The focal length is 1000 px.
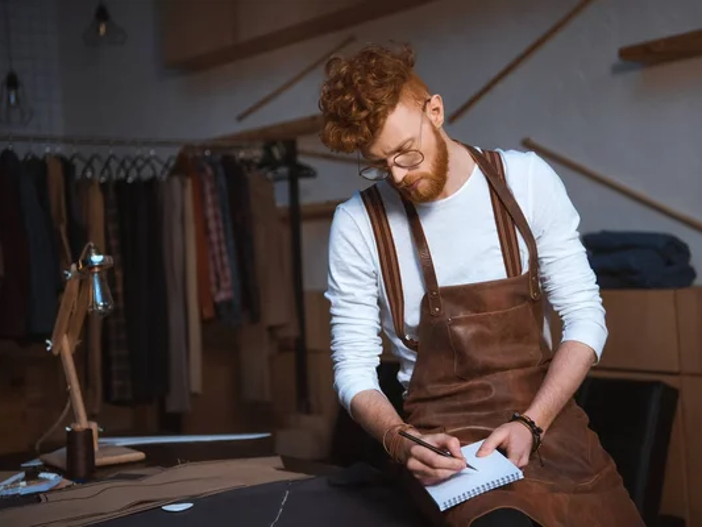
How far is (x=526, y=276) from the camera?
6.19ft

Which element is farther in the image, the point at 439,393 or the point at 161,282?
the point at 161,282

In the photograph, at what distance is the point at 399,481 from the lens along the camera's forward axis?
1898 millimetres

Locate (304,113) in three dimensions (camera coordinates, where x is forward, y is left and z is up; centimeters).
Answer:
(555, 26, 83)

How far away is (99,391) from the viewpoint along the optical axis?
4486mm

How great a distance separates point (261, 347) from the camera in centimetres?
488

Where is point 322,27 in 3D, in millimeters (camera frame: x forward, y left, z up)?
(5202, 150, 1229)

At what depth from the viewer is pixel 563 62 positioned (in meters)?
4.20

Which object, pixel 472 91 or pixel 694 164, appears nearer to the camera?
pixel 694 164

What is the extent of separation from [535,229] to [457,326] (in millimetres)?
258

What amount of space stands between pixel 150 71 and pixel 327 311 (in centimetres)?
275

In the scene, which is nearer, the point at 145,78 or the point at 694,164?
the point at 694,164

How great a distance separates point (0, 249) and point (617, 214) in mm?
2552

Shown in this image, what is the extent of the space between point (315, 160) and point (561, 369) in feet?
12.5

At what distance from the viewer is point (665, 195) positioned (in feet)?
12.6

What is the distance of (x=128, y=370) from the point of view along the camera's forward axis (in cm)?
456

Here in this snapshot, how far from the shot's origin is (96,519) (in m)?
1.76

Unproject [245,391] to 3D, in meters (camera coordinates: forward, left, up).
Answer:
(4.93, 0.52, -0.63)

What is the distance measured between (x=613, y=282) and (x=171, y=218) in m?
2.08

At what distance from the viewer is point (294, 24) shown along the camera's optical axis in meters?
5.11

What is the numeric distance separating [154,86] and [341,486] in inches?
214

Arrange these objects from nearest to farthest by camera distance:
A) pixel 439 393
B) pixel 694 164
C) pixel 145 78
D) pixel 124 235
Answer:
pixel 439 393 → pixel 694 164 → pixel 124 235 → pixel 145 78

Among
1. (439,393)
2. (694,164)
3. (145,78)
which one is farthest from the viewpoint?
(145,78)
